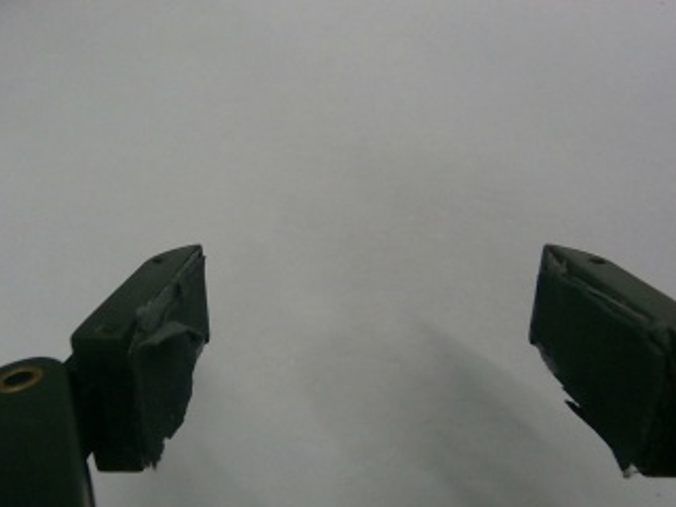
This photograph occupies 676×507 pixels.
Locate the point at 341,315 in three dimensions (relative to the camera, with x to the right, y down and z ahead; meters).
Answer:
(0.001, 0.019, 0.138)

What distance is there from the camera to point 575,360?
0.273 feet

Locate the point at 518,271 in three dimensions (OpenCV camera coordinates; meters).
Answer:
(0.056, 0.006, 0.144)

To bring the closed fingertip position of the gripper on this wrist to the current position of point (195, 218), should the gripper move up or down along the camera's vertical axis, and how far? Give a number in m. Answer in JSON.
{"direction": "up", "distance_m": 0.021}

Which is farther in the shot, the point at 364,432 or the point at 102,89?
the point at 102,89

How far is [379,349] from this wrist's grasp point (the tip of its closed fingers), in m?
0.028

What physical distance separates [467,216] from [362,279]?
0.043m

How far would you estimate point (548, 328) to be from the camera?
92mm

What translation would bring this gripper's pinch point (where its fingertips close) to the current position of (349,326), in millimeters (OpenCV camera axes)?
(-3, 13, 23)

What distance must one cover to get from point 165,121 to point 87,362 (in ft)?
0.464

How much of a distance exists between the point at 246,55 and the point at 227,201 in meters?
0.084

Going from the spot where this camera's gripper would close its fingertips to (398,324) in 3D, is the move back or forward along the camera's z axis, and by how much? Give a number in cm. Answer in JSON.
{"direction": "forward", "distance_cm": 2.3}

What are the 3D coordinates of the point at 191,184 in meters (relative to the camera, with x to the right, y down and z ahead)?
(-0.054, -0.025, 0.166)

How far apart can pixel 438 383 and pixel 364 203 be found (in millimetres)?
65

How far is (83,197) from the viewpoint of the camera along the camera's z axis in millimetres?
165

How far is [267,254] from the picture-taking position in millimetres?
150

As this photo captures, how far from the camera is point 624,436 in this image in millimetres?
73

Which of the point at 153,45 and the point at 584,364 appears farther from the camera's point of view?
the point at 153,45

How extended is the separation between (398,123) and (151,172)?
0.096 metres

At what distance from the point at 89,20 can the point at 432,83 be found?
0.176 m

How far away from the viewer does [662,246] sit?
147 millimetres

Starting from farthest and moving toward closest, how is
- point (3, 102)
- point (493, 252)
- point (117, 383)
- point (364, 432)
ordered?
point (3, 102)
point (493, 252)
point (364, 432)
point (117, 383)

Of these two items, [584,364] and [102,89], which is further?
[102,89]

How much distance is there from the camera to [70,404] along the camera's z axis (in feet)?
0.194

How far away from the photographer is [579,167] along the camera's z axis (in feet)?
0.539

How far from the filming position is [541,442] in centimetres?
11.8

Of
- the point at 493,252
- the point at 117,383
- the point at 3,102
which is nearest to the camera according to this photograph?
the point at 117,383
